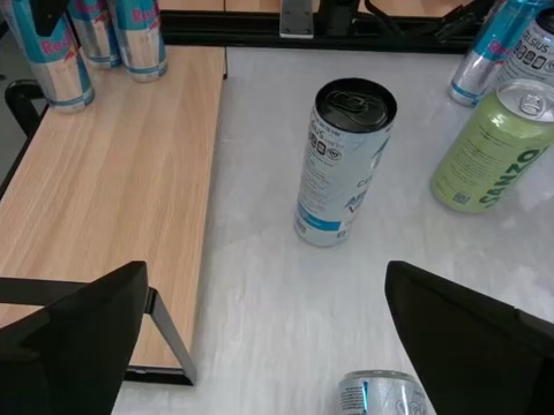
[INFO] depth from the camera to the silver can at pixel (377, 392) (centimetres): 24.0
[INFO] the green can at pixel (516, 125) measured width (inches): 2.4
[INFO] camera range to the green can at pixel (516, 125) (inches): 11.6
